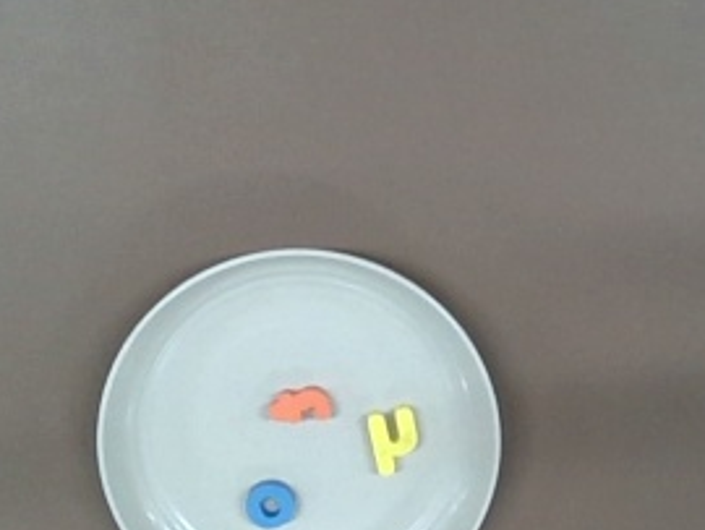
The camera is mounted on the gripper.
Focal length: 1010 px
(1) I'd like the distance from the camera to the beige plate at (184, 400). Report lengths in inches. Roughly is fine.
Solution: 20
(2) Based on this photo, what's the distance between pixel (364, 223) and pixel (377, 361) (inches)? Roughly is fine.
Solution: 3
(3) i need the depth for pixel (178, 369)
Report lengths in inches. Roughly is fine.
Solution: 20
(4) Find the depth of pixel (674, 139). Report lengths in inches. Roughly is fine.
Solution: 19
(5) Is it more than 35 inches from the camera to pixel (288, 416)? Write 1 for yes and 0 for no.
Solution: 0
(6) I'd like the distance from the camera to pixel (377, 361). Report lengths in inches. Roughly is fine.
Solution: 20
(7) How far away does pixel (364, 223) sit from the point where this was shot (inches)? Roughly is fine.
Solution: 20
